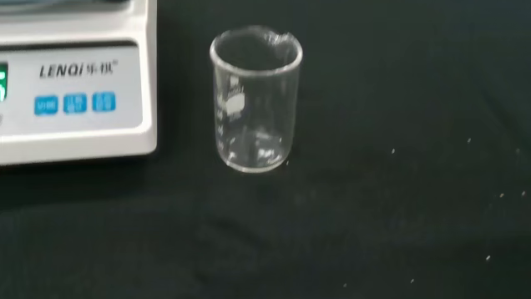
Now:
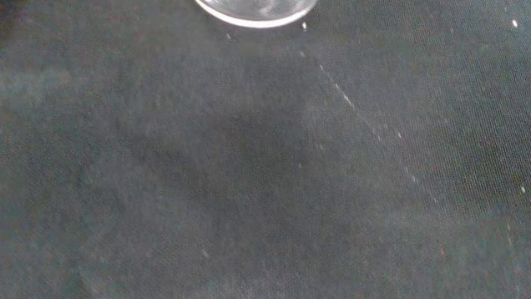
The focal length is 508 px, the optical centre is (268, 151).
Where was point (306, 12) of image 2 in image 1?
[285, 157]
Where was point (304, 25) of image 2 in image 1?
[285, 164]
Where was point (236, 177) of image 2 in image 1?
[262, 232]
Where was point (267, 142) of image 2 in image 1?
[275, 216]
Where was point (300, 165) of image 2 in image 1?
[292, 224]
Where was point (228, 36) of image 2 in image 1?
[249, 171]
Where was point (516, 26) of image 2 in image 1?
[390, 154]
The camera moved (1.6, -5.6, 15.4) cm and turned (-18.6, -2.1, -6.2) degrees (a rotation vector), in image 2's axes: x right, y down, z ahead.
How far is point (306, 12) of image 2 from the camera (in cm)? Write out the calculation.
Match in image 1: (285, 157)
Lens distortion: small
Without the rotation = (285, 157) rotated by (18.6, 2.1, 6.2) degrees = (314, -10)
Shift in y = -10 − 12 = -22 px
Pixels from centre = -10 − 151 = -161 px
Depth = (focal length × move down − pixels from centre × move ahead) ÷ shift = (508 × (-5.6) − (-161) × 15.4) ÷ (-22) = (-2844.8 − (-2479.4)) ÷ (-22) = -365.4 ÷ (-22) = 16.6 cm
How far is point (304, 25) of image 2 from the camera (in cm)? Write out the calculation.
Match in image 1: (285, 164)
Lens distortion: small
Without the rotation = (285, 164) rotated by (18.6, 2.1, 6.2) degrees = (313, -2)
Shift in y = -2 − 25 = -27 px
Pixels from centre = -2 − 151 = -153 px
Depth = (focal length × move down − pixels from centre × move ahead) ÷ shift = (508 × (-5.6) − (-153) × 15.4) ÷ (-27) = (-2844.8 − (-2356.2)) ÷ (-27) = -488.6 ÷ (-27) = 18.1 cm
